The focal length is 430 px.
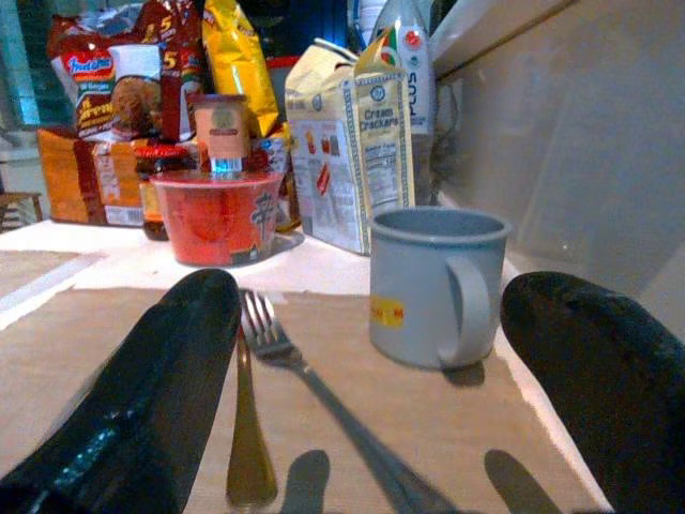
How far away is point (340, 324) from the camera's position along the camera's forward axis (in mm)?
297

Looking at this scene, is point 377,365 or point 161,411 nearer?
point 161,411

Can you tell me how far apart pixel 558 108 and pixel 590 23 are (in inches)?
1.79

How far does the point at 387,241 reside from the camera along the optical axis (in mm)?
236

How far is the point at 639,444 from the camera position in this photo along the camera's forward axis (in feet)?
0.21

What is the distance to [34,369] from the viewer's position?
0.799ft

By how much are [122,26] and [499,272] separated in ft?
1.70

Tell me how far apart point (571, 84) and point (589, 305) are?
19.2cm

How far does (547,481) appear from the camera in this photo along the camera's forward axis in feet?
0.57

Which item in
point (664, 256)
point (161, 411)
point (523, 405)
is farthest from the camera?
point (523, 405)

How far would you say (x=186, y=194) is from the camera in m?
0.39

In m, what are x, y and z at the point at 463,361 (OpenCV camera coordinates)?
(0.064, 0.057, 0.231)

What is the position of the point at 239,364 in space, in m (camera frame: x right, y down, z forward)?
(-0.059, 0.064, 0.248)

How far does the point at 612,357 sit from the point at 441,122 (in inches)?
20.72

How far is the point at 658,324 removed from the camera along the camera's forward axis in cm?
7.0

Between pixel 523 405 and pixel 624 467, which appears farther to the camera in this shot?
pixel 523 405

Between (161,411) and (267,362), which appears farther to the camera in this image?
(267,362)

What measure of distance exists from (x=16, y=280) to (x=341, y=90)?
330 millimetres

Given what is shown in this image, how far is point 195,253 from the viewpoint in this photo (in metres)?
0.41

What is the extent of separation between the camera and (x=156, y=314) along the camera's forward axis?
3.08 inches

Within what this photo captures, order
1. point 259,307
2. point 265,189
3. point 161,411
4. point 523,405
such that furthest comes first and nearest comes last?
1. point 265,189
2. point 259,307
3. point 523,405
4. point 161,411

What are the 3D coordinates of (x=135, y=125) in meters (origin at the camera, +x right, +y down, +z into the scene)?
(-0.253, -0.155, 0.527)

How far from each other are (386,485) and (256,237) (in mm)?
291
